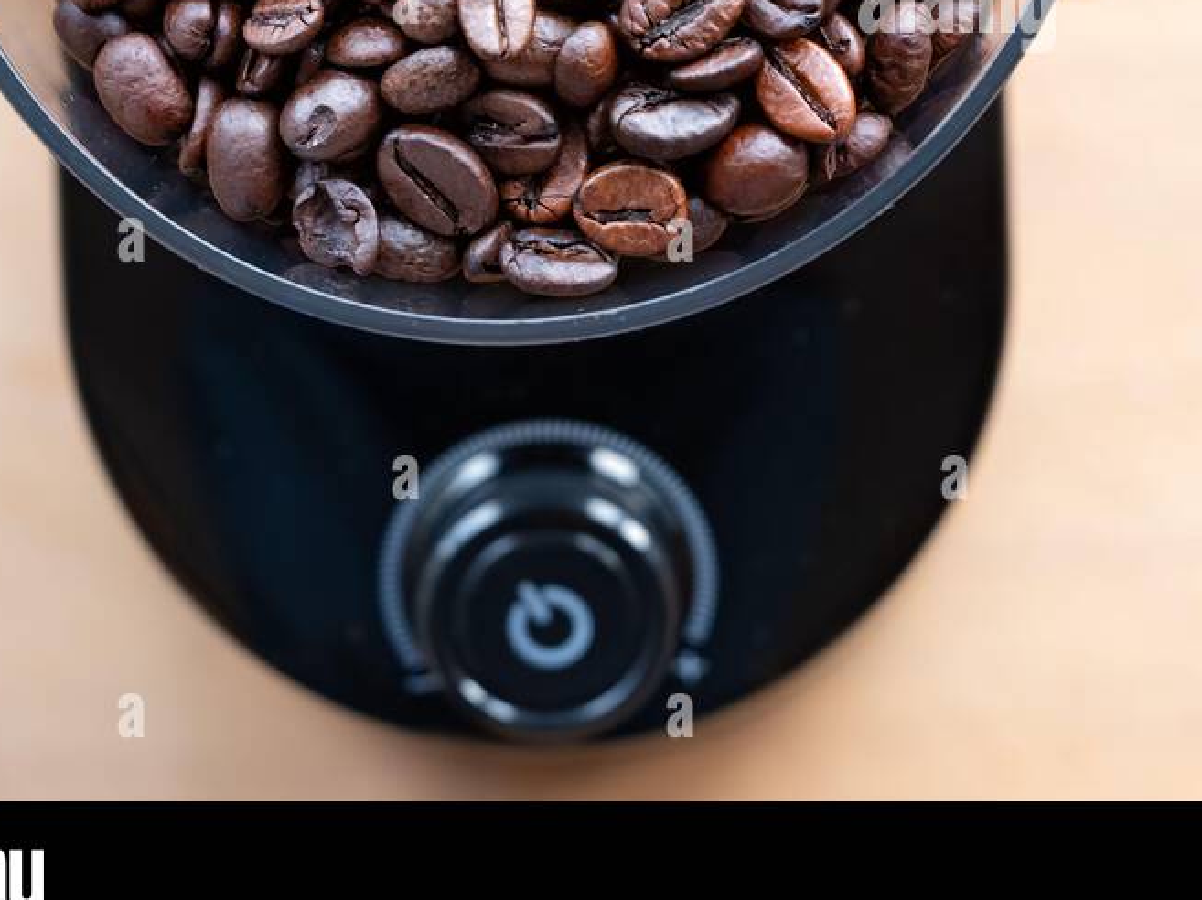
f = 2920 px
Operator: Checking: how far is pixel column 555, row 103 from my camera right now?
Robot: About 12 in.
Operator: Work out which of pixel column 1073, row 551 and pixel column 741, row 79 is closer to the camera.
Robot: Pixel column 741, row 79.
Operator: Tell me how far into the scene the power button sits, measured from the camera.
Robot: About 13 in.
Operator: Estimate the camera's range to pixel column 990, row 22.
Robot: About 12 in.
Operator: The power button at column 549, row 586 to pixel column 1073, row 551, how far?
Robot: About 4 in.
